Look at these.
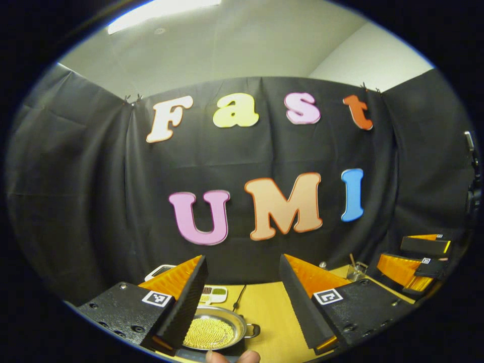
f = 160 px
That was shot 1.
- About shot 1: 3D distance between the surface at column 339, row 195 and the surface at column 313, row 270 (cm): 69
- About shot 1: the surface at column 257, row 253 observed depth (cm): 70
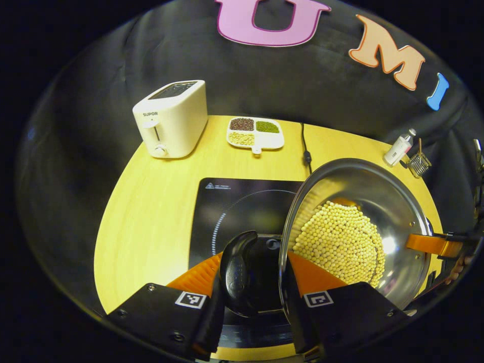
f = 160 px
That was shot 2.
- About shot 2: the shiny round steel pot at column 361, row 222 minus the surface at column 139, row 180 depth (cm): -14
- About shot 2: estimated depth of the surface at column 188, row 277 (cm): 9
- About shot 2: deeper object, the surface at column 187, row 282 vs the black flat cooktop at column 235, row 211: black flat cooktop at column 235, row 211
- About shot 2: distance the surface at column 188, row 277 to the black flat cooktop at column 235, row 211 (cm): 16
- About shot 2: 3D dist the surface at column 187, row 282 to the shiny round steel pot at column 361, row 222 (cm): 25
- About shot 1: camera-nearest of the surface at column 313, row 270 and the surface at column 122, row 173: surface at column 313, row 270
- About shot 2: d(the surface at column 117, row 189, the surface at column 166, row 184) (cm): 15
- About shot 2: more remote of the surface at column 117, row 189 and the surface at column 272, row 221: surface at column 117, row 189
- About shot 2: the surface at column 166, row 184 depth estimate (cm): 33
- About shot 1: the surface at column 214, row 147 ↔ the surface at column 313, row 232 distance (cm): 65
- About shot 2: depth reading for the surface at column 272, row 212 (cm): 25
